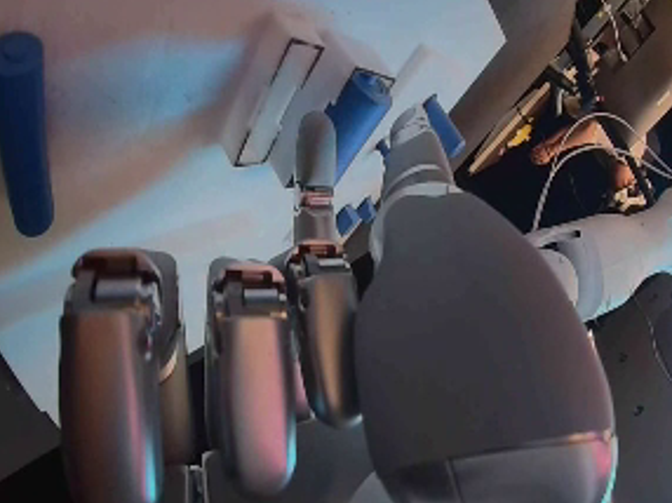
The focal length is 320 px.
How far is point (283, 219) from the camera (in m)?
0.243
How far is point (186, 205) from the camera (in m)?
0.145
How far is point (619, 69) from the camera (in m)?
1.039
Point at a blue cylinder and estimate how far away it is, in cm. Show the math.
Location: (365, 97)
Edges: (327, 106), (369, 136)
Size in the image = √((369 − 327)² + (136 − 106)²) = 52 px
Actual size ≈ 2.3 cm
Distance from the camera = focal length × actual size ÷ size in the image = 320 × 2.3 ÷ 52 = 14.2 cm
